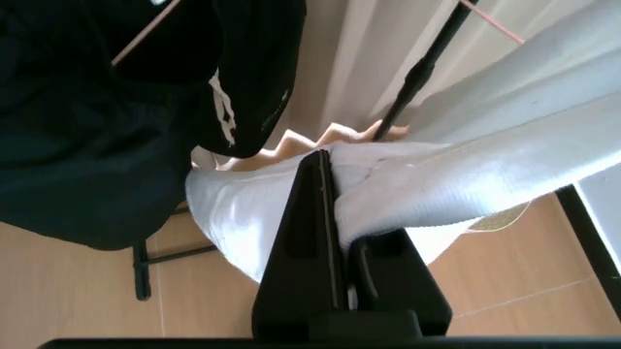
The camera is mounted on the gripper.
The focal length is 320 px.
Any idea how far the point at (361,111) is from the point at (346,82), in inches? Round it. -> ~10 inches.
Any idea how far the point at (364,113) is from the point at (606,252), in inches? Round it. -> ~43 inches.
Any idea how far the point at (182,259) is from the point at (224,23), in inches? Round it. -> ~40 inches.
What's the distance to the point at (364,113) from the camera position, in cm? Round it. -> ~125 centimeters.
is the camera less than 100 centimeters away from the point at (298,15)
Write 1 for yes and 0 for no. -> 1
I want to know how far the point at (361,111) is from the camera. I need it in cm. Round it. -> ~124 centimeters.
